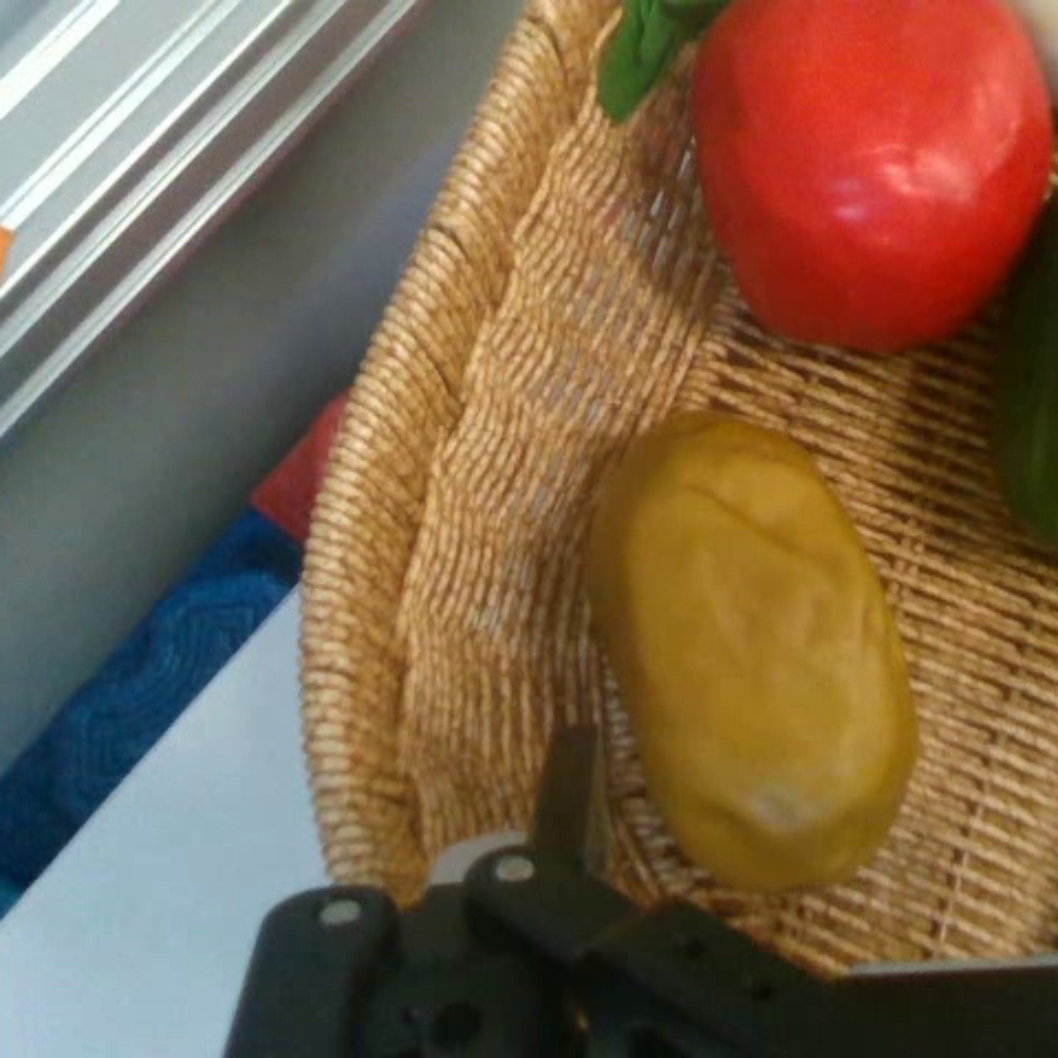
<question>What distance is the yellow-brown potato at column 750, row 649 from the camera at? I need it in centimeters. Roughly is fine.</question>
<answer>23 cm</answer>
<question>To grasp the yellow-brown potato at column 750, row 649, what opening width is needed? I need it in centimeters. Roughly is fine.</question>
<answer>5 cm</answer>
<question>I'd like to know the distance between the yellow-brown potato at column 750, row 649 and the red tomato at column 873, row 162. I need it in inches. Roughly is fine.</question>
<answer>4 in</answer>
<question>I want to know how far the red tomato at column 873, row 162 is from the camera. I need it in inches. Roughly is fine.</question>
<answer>10 in</answer>
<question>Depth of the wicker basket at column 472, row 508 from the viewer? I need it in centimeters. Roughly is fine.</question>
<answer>26 cm</answer>
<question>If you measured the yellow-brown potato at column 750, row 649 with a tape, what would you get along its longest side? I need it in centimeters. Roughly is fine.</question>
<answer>9 cm</answer>
